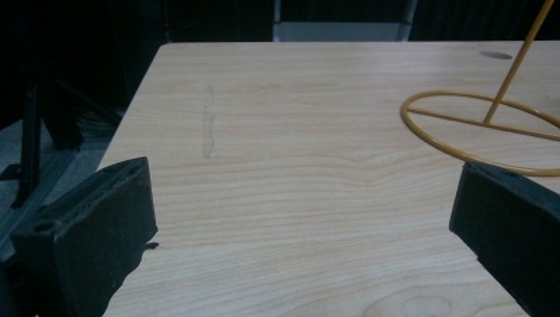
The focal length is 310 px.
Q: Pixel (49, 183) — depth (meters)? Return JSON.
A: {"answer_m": 1.062}
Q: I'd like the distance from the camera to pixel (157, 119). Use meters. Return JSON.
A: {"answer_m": 0.291}
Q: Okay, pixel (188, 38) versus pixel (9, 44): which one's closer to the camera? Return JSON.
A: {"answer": "pixel (9, 44)"}
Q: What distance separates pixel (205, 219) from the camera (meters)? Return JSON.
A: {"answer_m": 0.189}
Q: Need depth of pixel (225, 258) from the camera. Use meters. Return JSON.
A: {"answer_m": 0.166}
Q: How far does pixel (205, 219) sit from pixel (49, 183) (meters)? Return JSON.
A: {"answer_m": 1.168}
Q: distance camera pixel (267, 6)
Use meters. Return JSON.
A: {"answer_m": 1.597}
